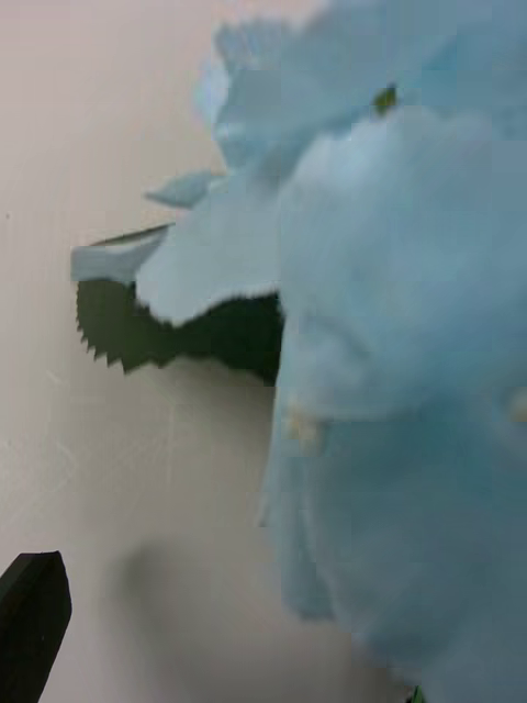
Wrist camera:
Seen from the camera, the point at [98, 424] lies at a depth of 13.4 cm.
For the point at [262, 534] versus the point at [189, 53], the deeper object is the point at [189, 53].
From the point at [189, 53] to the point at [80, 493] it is 15.8 cm.
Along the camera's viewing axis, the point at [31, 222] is 14.5 cm out.
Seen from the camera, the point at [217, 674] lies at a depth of 12.1 cm.
